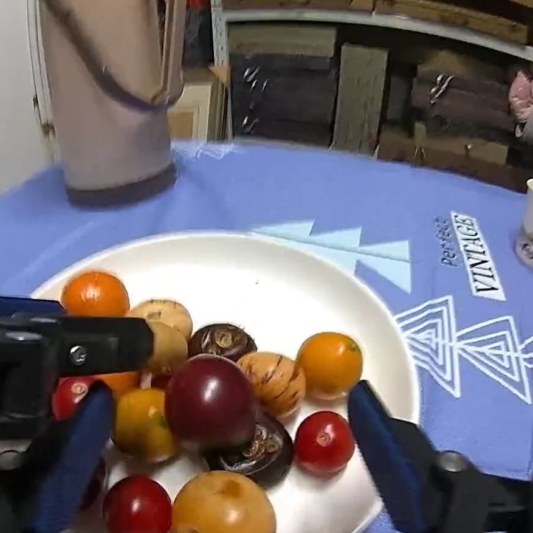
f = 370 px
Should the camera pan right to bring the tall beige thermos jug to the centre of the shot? no
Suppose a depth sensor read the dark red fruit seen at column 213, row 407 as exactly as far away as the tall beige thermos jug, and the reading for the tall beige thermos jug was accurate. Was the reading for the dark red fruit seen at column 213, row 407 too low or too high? too high
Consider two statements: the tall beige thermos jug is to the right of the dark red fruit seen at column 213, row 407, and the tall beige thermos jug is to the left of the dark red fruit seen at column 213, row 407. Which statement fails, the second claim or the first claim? the first claim
